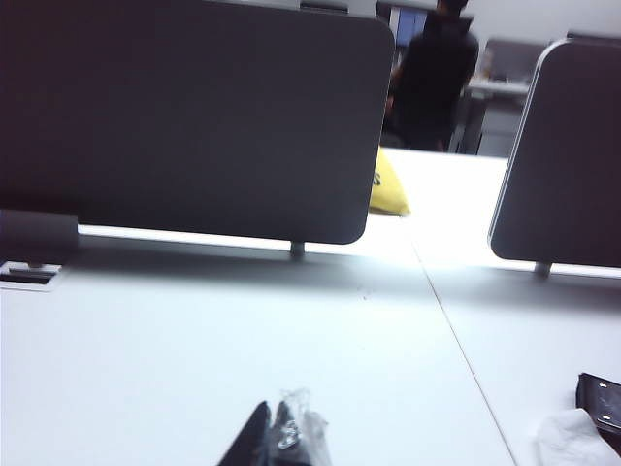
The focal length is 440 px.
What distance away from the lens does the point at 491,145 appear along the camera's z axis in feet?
12.503

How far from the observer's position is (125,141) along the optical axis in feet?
1.959

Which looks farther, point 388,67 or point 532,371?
point 388,67

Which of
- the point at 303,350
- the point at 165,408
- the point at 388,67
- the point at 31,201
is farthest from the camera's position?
the point at 31,201

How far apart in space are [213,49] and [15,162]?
322 millimetres

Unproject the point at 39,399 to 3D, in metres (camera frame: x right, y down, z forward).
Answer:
(-0.251, 0.152, 0.401)

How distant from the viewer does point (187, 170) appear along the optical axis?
2.024 feet

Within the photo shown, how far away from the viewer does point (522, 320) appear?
0.600 metres

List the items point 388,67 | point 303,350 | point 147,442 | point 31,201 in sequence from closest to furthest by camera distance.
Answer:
point 147,442, point 303,350, point 388,67, point 31,201

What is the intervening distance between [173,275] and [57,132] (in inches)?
9.58

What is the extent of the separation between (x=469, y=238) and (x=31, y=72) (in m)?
0.735

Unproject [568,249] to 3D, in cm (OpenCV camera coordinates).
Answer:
(39.1, 2.9, 68.8)

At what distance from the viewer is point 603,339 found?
580mm

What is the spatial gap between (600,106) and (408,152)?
0.775 meters

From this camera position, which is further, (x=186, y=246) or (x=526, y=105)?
(x=186, y=246)

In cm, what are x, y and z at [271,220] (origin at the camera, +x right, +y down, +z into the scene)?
(-6.7, -1.6, 65.6)

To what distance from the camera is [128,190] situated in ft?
2.063

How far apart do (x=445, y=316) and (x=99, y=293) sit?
44.8cm

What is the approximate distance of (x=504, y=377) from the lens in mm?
494

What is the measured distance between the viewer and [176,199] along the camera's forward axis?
0.636 metres

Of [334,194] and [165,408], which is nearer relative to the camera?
[165,408]

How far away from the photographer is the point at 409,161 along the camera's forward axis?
1.276 meters

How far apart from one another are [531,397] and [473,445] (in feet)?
0.350
